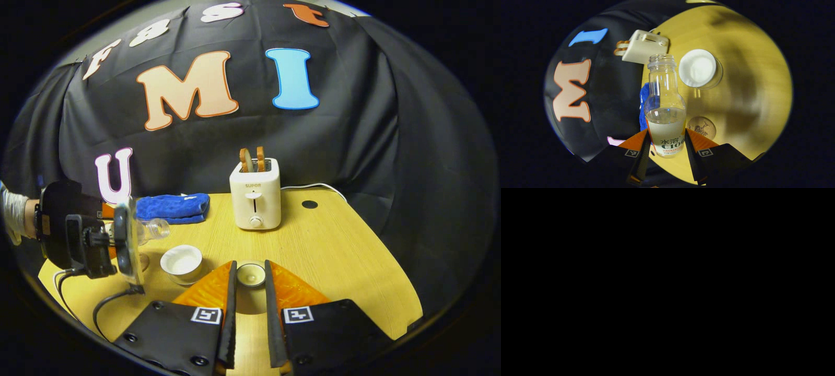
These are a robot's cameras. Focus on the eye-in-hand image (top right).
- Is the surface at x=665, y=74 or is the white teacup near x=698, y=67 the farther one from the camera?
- the white teacup near x=698, y=67
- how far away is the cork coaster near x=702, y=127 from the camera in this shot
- about 17.4 cm
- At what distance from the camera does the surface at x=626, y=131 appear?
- about 43.4 cm
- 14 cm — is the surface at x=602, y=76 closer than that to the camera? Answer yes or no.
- no
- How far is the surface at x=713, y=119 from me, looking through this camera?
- about 16.1 cm
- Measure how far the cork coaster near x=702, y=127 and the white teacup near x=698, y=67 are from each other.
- about 15.8 cm
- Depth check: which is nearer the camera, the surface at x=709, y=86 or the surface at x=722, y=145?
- the surface at x=722, y=145
